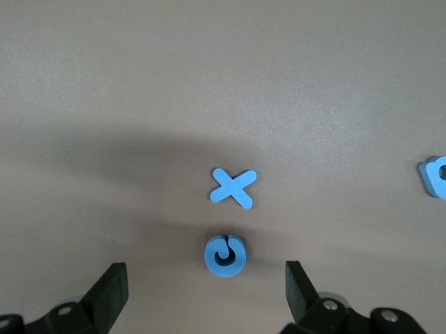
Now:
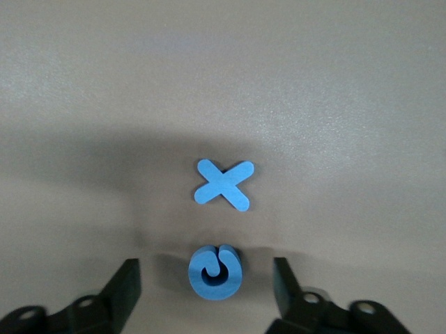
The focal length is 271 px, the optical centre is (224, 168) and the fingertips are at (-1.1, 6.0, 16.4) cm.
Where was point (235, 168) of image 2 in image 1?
[242, 175]
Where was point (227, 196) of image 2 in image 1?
[235, 197]
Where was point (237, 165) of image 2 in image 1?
[244, 173]
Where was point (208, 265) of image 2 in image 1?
[219, 250]
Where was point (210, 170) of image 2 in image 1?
[223, 177]
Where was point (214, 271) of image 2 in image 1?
[225, 254]
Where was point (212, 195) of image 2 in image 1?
[224, 196]
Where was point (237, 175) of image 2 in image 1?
[243, 181]
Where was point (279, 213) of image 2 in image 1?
[276, 211]
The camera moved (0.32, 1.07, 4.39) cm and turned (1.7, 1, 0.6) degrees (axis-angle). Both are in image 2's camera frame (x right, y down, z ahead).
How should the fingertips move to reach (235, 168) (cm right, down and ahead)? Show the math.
Match in image 1: (242, 175)
Lens distortion: small
With the camera's turn undone = (242, 175) rotated by (-1.7, -1, -0.6) degrees = (237, 183)
Shift in y = 183 - 168 = 15 px
Pixels from centre = 183 - 168 = 15 px
Depth = (focal length * move down - pixels from centre * move ahead) / shift = (271 * 1.07 - 15 * 4.39) / 15 = (289.97 - 65.85) / 15 = 224.12 / 15 = 14.9 cm
Right of the camera = (x - centre x) * depth / focal length = (235 - 224) * 14.9 / 271 = 0.6 cm
Down from the camera = (y - centre y) * depth / focal length = (168 - 168) * 14.9 / 271 = 0.0 cm
Offset = (right, down, depth) - fingertips = (0.6, 0.0, 14.9) - (-1.1, 6.0, 16.4) = (1.7, -6.0, -1.5) cm
Between the fingers? no
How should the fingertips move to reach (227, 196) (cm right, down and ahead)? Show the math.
Match in image 1: (235, 197)
Lens distortion: small
With the camera's turn undone = (235, 197) rotated by (-1.7, -1, -0.6) degrees = (231, 205)
Shift in y = 205 - 196 = 9 px, too small to triangulate
Estimated depth: about 15.1 cm
Right of the camera = (x - centre x) * depth / focal length = (227 - 224) * 15.1 / 271 = 0.2 cm
Down from the camera = (y - centre y) * depth / focal length = (196 - 168) * 15.1 / 271 = 1.6 cm
Offset = (right, down, depth) - fingertips = (0.2, 1.6, 15.1) - (-1.1, 6.0, 16.4) = (1.3, -4.4, -1.3) cm
Between the fingers? no
